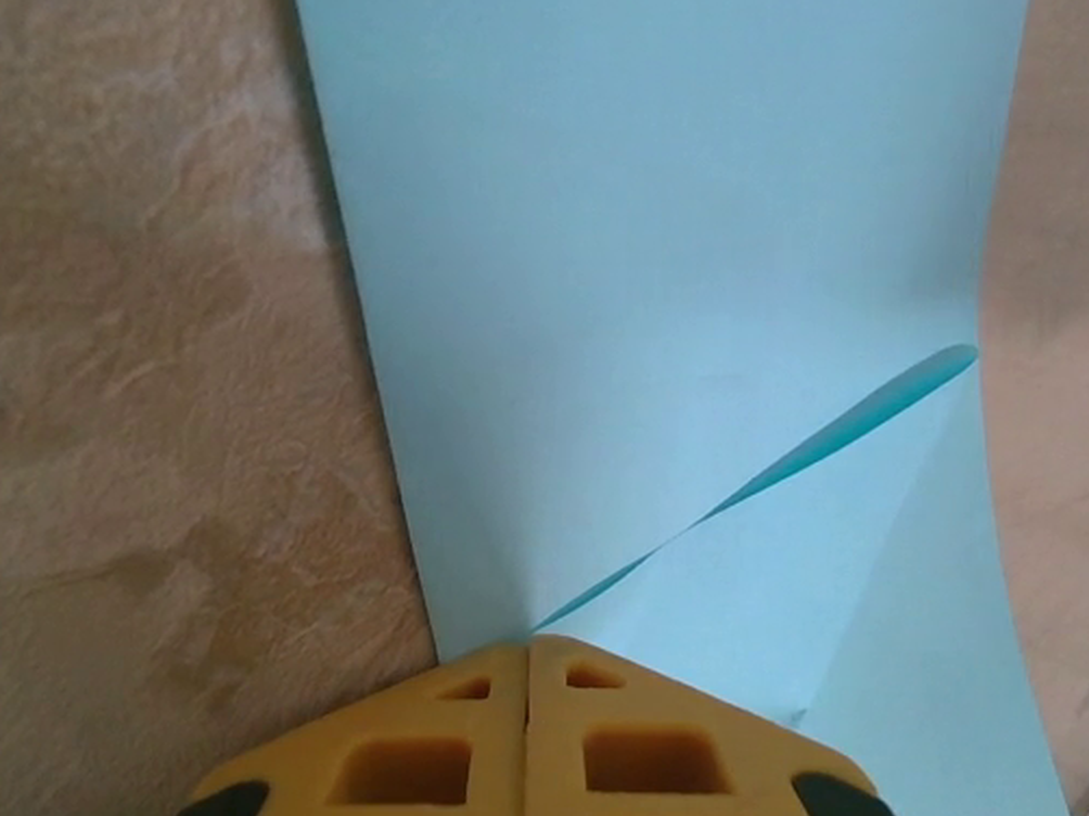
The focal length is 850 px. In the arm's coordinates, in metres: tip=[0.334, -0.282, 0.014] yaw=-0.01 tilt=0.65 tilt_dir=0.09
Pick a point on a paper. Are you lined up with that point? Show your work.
Paper: pixel (664, 111)
Spot straight below the gripper: (519, 674)
Error right in the image ~ 0.015 m
Error up in the image ~ 0.059 m
Image right, in the arm's axes = (cos(yaw), sin(yaw)) = (cos(-0.01), sin(-0.01)) = (1.000, -0.010)
Image up, in the arm's axes = (-sin(yaw), cos(yaw)) = (0.010, 1.000)
Move = error right * image right + error up * image up = 0.015 * (1.000, -0.010) + 0.059 * (0.010, 1.000) = (0.016, 0.059) m
Target = tip + move = (0.334, -0.282) + (0.016, 0.059) = (0.350, -0.223) m
Length of the move = sqrt(0.016**2 + 0.059**2) = 0.061 m
Lined up (within 0.02 m)? 0.061 >= 0.02, so no
